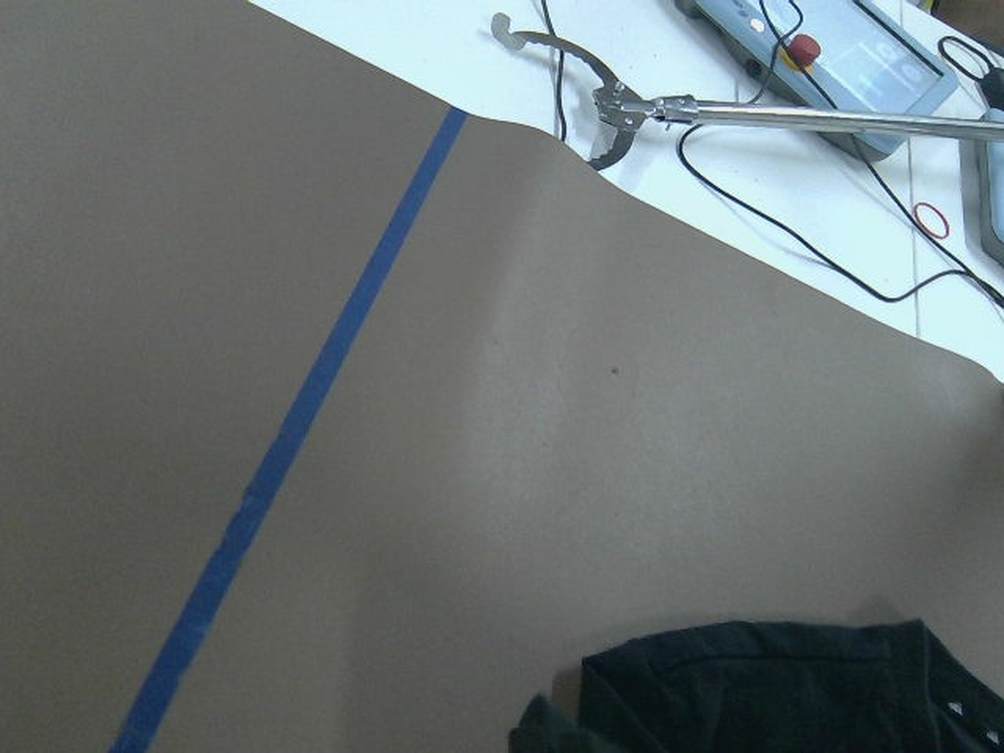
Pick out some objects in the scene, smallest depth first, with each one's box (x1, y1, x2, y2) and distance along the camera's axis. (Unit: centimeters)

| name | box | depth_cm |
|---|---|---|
| black cloth | [510, 621, 1004, 753] | 29.2 |
| metal clamp | [491, 13, 1004, 171] | 57.5 |

